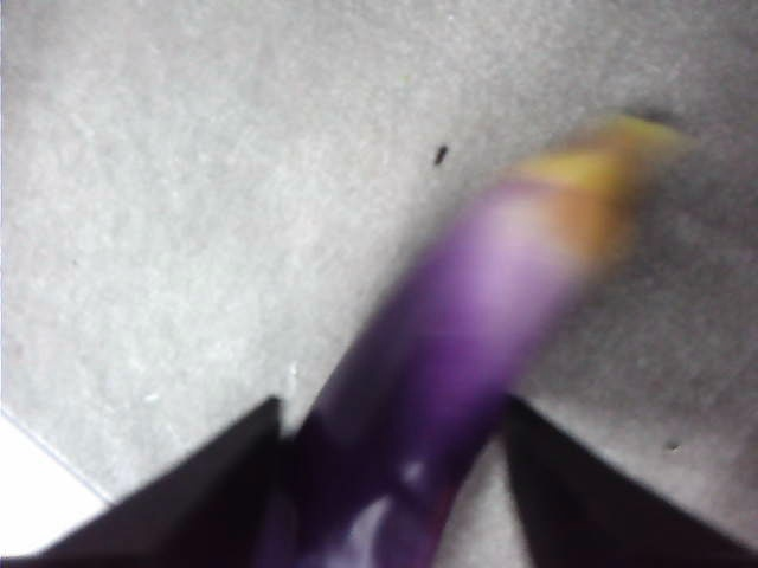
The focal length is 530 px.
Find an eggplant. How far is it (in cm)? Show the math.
Position in the image: (391, 438)
Endpoints: (387, 300), (515, 379)
Span in pixels = √((515 − 387)² + (379 − 300)²) = 150 px
Physical span ≈ 3.0 cm
Distance from the camera = focal length × physical span / span in pixels = 530 × 3.0 / 150 = 10.6 cm
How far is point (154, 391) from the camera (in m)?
0.17
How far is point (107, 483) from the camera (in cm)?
17.8
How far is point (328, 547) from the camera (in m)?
0.10
